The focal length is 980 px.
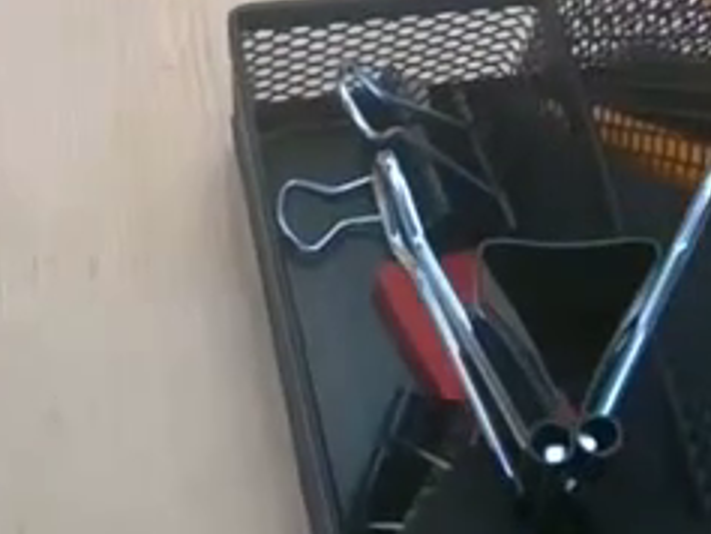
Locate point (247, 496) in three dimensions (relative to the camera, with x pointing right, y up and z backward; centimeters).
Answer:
(-1.6, -3.6, -15.1)

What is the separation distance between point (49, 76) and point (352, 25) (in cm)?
5.1

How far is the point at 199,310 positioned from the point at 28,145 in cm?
3.9

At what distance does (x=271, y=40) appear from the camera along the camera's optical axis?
6.67 inches

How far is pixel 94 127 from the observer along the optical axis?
16.9 centimetres

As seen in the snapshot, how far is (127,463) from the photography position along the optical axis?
15.1cm

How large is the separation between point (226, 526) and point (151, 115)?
70mm

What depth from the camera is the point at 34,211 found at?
16.3cm

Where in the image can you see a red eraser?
[427,346]

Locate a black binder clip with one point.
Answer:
(550, 301)

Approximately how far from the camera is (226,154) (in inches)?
6.67

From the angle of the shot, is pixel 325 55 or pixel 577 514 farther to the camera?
pixel 325 55

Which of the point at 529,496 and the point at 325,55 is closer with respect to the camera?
the point at 529,496

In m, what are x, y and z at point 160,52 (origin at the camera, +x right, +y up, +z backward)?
(-0.033, 0.036, -0.175)

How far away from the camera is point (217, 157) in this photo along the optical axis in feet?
0.56

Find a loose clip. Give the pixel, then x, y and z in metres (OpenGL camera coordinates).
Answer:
(346, 196), at (-0.001, 0.012, -0.169)

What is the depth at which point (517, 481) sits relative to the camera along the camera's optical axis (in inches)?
3.95

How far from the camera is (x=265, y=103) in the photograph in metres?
0.17

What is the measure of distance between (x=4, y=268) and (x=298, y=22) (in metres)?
0.06
